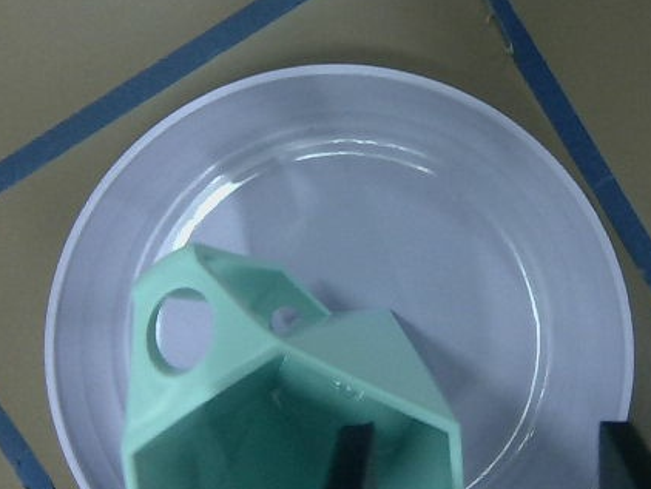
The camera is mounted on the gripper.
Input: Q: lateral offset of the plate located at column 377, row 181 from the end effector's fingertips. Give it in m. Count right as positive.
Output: -0.033
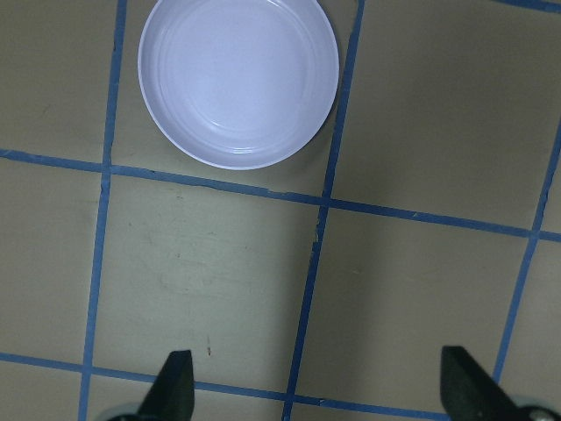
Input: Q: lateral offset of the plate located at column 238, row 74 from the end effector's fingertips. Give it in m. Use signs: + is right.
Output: -0.061
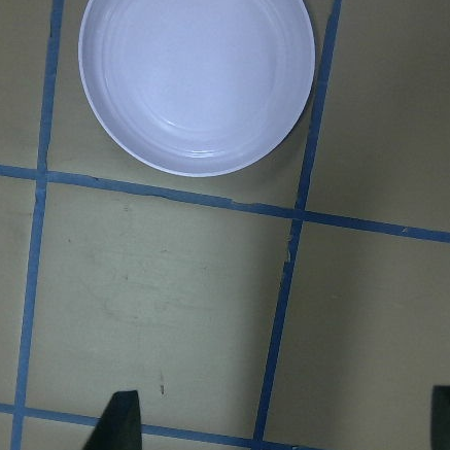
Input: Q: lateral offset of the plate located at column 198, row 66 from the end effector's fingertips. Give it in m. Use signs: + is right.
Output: -0.057
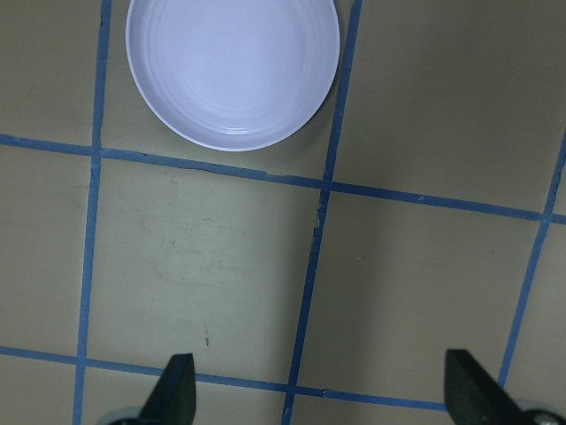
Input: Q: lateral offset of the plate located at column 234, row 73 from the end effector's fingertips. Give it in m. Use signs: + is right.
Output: -0.065
